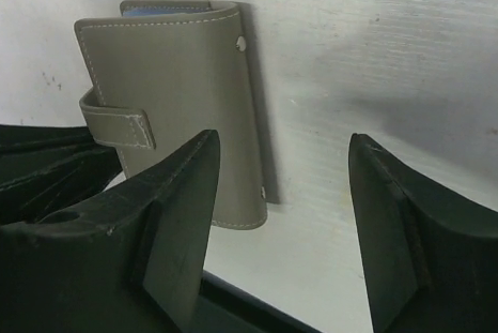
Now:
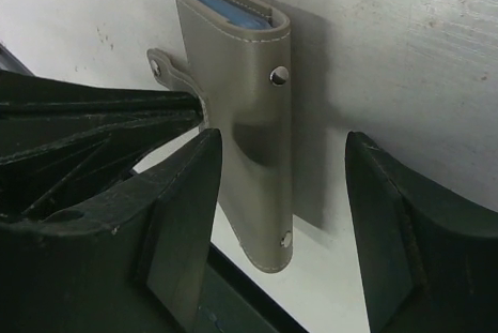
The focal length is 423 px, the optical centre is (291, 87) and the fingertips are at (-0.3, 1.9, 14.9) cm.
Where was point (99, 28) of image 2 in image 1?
[45, 71]
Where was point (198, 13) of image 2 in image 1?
[137, 24]
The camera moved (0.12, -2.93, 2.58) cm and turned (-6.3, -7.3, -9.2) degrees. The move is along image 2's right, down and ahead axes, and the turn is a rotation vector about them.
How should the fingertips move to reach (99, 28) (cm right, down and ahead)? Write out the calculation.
In image 1: (45, 71)
Lens distortion: small
With the camera's turn undone = (45, 71) rotated by (6.3, 7.3, 9.2) degrees = (118, -7)
Parallax in y = -7 - 28 = -35 px
Pixels from centre = -7 - 87 = -94 px
Depth = (focal length * move down - pixels from centre * move ahead) / parallax = (423 * (-2.93) - (-94) * 2.58) / (-35) = (-1239.39 - (-242.52)) / (-35) = -996.87 / (-35) = 28.5 cm
Right of the camera = (x - centre x) * depth / focal length = (99 - 291) * 28.5 / 423 = -12.9 cm
Down from the camera = (y - centre y) * depth / focal length = (28 - 87) * 28.5 / 423 = -4.0 cm
From the fingertips = (right, down, depth) - fingertips = (-12.9, -4.0, 28.5) - (-0.3, 1.9, 14.9) = (-12.6, -5.9, 13.6) cm
Between the fingers? no
